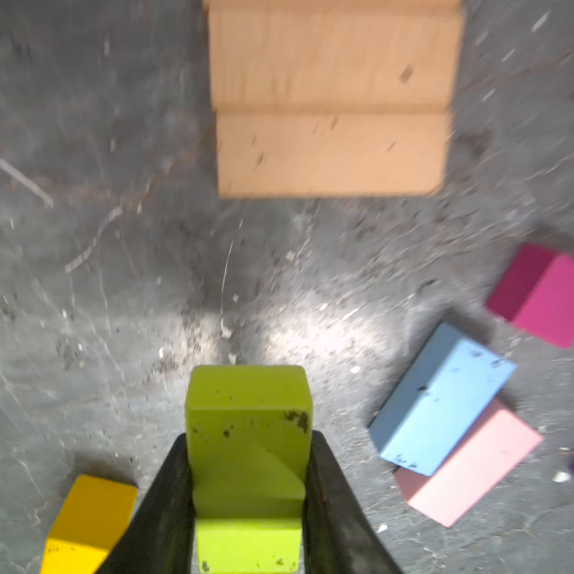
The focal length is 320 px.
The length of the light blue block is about 6.0 cm.
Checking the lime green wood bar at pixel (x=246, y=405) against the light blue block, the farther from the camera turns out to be the light blue block.
